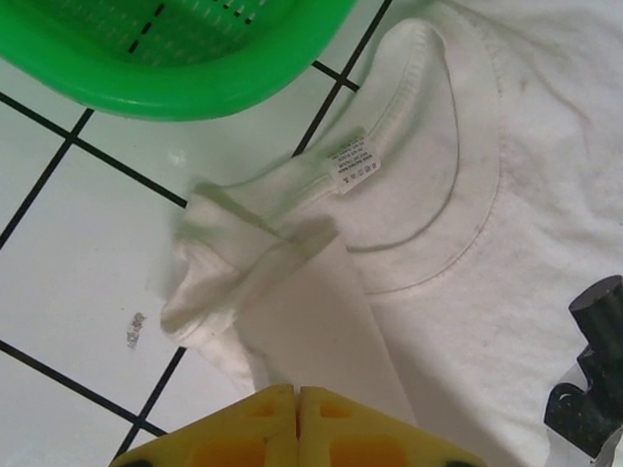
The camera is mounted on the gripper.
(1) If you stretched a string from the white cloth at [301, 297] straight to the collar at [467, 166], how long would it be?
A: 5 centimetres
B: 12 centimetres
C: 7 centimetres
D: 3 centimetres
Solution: B
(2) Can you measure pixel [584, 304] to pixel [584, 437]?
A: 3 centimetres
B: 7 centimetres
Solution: B
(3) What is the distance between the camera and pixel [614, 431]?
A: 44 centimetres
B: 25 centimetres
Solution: B
